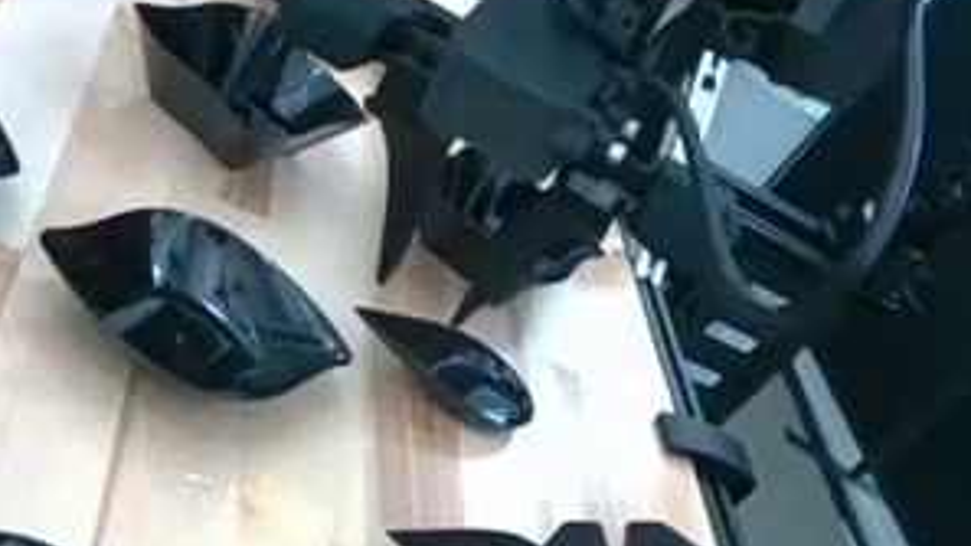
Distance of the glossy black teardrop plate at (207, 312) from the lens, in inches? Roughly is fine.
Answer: 14 in
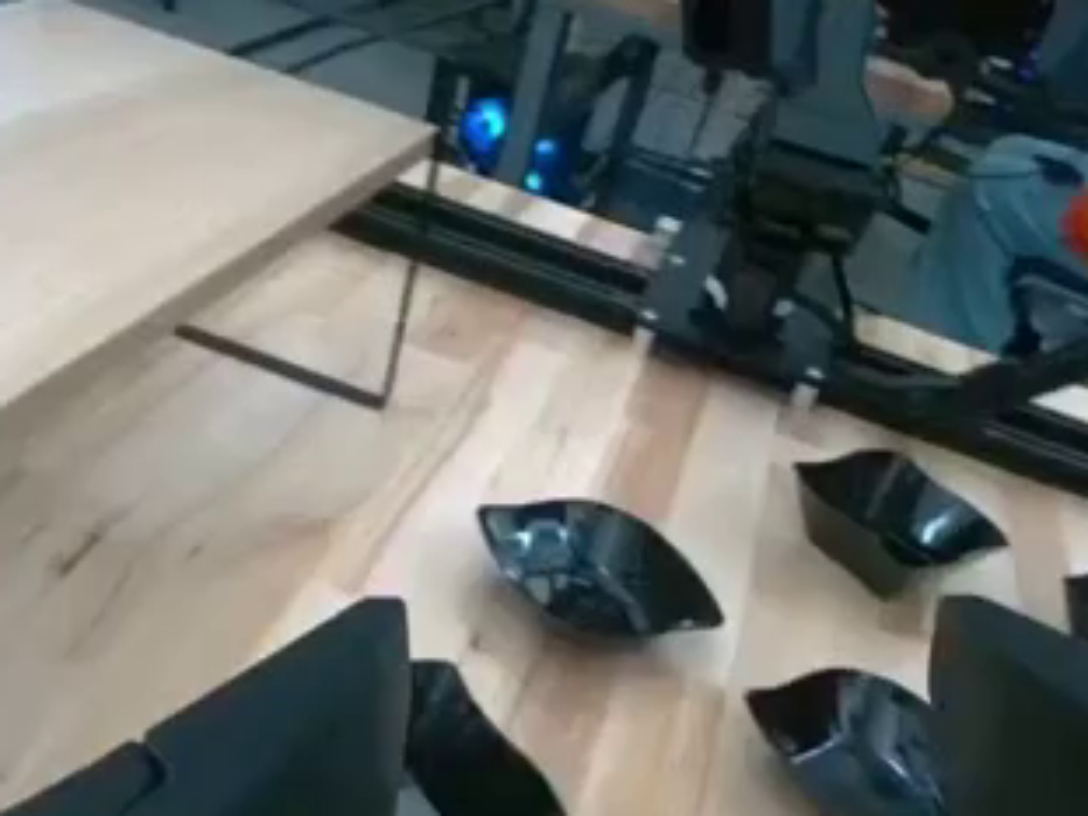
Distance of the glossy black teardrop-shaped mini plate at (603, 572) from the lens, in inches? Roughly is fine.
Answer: 19 in
